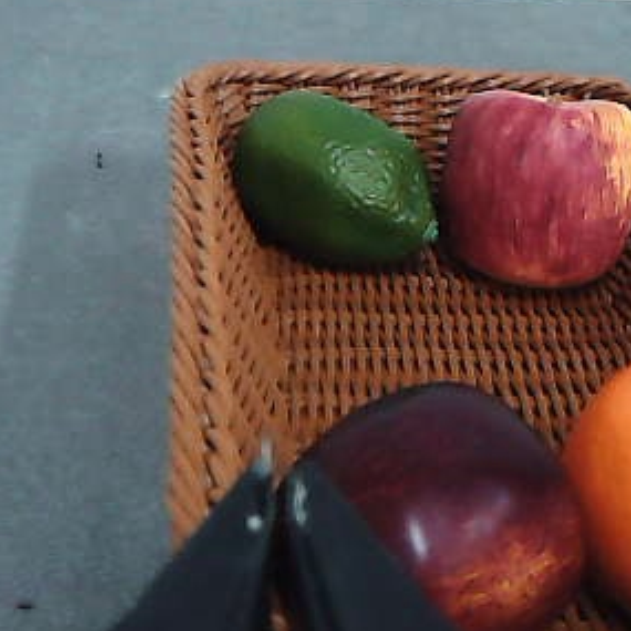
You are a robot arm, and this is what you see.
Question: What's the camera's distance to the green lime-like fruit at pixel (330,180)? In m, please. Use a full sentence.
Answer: In camera coordinates, the green lime-like fruit at pixel (330,180) has a depth of 0.353m.

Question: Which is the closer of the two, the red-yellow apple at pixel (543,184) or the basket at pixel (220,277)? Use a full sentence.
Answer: The nearer to the camera, of the red-yellow apple at pixel (543,184) and the basket at pixel (220,277), is the basket.

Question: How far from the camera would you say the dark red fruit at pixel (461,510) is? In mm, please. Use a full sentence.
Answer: The distance between the lens and the dark red fruit at pixel (461,510) is 201mm.

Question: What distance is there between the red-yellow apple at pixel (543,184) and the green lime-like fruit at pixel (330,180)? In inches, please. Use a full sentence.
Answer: The red-yellow apple at pixel (543,184) and the green lime-like fruit at pixel (330,180) are 2.9in apart.

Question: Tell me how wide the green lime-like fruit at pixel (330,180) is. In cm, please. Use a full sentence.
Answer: A grasp on the green lime-like fruit at pixel (330,180) requires a jaw opening of about 5.7cm.

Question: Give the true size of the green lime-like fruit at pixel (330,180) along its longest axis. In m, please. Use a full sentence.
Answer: The estimate for the length of the green lime-like fruit at pixel (330,180) is 0.084m.

